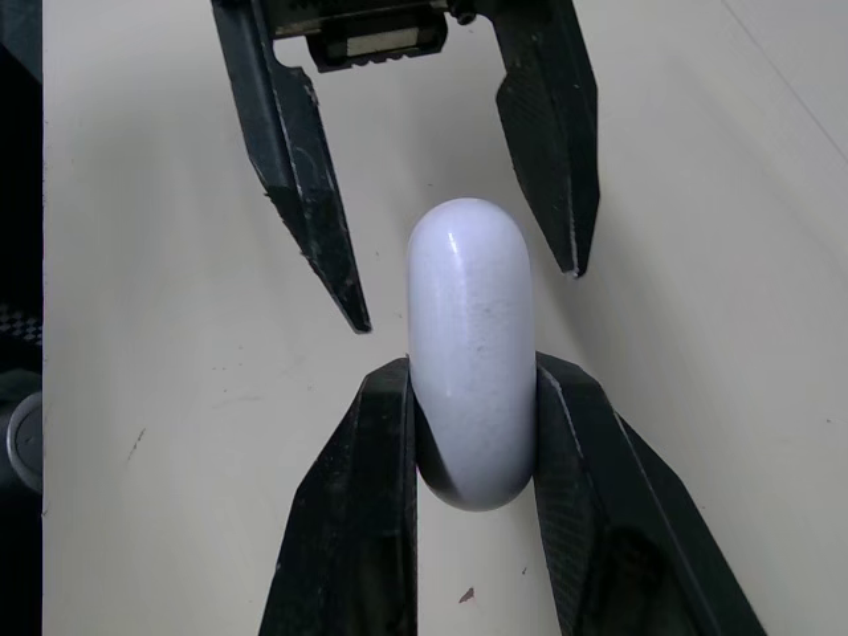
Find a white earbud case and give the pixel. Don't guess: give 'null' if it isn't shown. (x=467, y=347)
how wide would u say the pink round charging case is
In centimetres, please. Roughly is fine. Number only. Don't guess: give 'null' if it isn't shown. null
